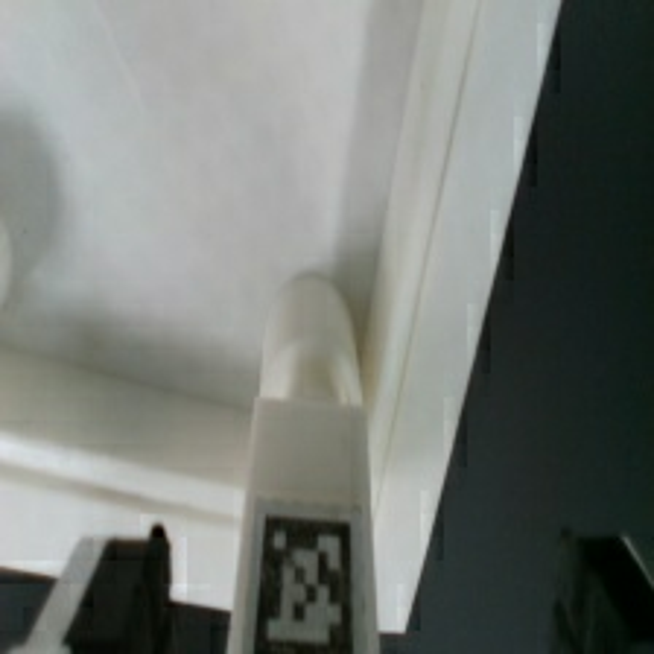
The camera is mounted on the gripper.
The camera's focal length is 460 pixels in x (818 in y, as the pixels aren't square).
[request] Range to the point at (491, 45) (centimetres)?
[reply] 10.1 centimetres
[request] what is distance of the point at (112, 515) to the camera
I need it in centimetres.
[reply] 15.9 centimetres
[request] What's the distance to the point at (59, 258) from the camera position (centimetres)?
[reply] 15.6 centimetres
